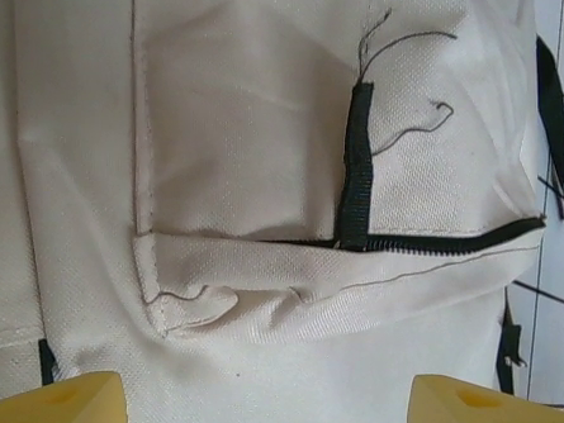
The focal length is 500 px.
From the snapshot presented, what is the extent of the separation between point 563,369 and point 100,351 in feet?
1.651

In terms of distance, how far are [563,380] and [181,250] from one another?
1.622ft

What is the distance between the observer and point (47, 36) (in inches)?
5.28

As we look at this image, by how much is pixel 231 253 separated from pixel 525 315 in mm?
372

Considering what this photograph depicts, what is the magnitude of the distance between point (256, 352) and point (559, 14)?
1.627 ft

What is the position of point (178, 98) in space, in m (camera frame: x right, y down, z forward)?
(-0.032, -0.034, 0.151)

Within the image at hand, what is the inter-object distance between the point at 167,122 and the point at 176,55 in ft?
0.069

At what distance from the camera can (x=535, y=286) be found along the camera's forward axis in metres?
0.453

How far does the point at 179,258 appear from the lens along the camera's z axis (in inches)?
5.72

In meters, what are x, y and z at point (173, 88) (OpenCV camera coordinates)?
(-0.033, -0.038, 0.151)

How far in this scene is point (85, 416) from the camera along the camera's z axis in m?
0.075

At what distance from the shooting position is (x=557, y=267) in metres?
0.490

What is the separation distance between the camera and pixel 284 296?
16.1cm

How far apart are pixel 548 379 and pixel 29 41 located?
1.659ft

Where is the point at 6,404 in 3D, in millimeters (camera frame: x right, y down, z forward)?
(-43, 30, 75)

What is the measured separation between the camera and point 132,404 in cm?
14.5

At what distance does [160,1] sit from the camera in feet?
0.495

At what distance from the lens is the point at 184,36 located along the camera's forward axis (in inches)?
6.04
